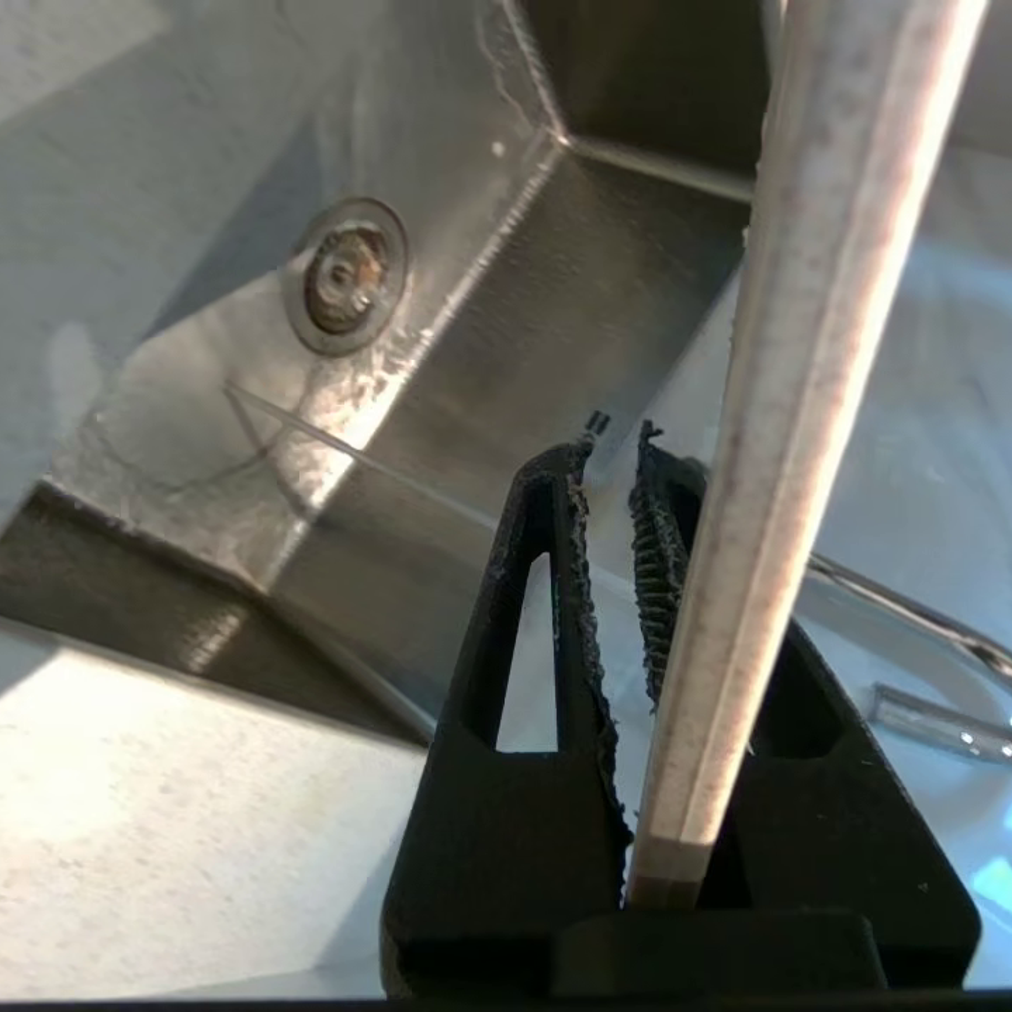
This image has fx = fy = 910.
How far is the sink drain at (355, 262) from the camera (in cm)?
67.0
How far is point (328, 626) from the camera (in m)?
0.70
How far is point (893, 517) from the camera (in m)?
0.70
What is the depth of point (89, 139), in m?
0.25
